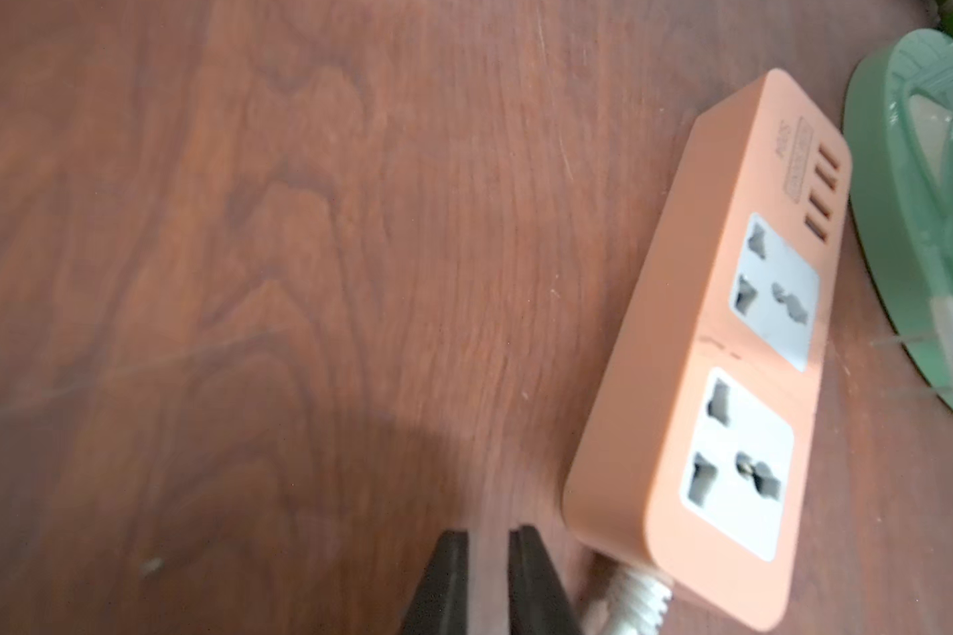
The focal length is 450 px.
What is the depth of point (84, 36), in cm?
9.1
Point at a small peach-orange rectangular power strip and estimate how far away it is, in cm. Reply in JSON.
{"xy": [687, 477], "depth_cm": 10.0}
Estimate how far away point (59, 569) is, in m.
0.075
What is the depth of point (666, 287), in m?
0.130
